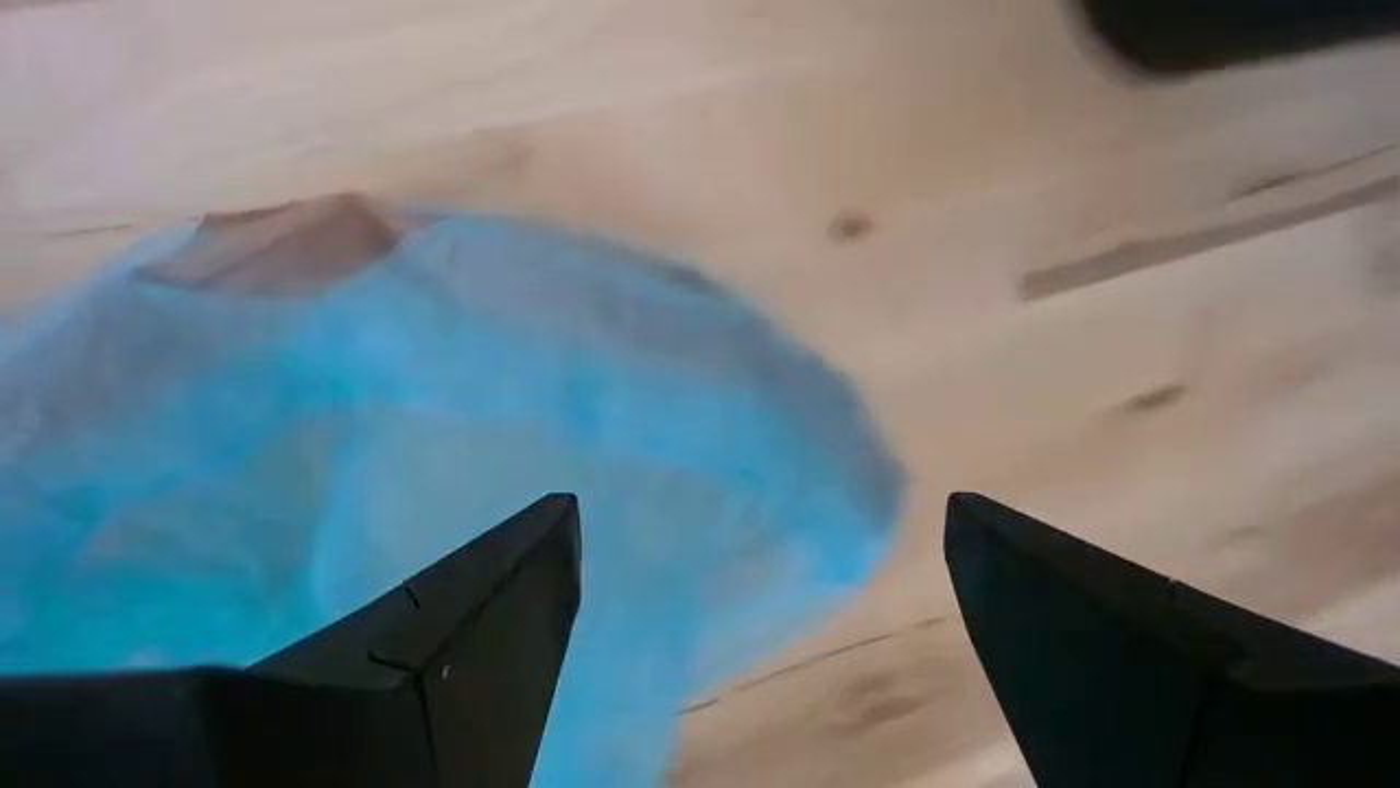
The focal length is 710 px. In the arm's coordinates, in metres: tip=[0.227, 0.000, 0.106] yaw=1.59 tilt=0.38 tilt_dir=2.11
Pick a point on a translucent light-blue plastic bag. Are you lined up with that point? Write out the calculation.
Translucent light-blue plastic bag: at (416, 438)
Spot straight below the gripper: (620, 409)
Error right in the image ≈ -0.057 m
Error up in the image ≈ -0.005 m
Image right, in the arm's axes = (cos(yaw), sin(yaw)) = (cos(1.59), sin(1.59)) = (-0.019, 1.000)
Image up, in the arm's axes = (-sin(yaw), cos(yaw)) = (-1.000, -0.019)
Move = error right × image right + error up × image up = -0.057 × (-0.019, 1.000) + (-0.005) × (-1.000, -0.019) = (0.006, -0.057) m
Target = tip + move = (0.227, 0.000) + (0.006, -0.057) = (0.233, -0.057) m
Distance to move = √(0.006² + (-0.057)²) = 0.057 m
Lined up (within 0.02 m)? 0.057 ≥ 0.02, so no
